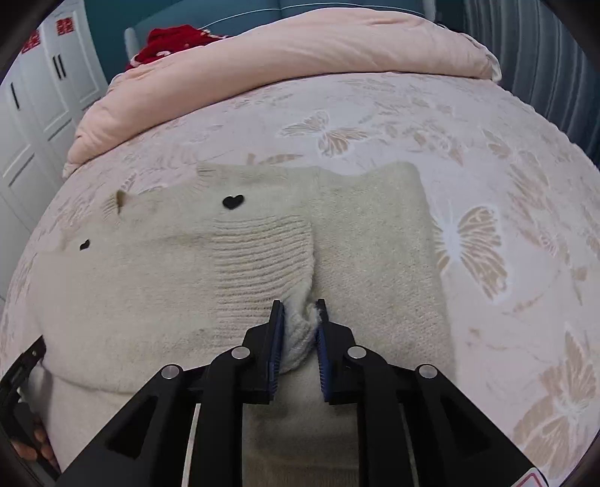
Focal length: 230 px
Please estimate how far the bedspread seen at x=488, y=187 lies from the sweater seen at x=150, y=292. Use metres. Just about 0.323 m.
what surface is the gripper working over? a bed with a patterned sheet
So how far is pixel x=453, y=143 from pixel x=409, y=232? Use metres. I get 0.221 m.
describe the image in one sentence A black two-jaw gripper is pinching a partly folded cream knit sweater on a bed with a butterfly-print sheet, with a rolled pink duvet near the headboard and white cabinets off to the left.
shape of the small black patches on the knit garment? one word heart
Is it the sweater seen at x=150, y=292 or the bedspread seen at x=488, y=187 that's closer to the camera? Closer: the sweater
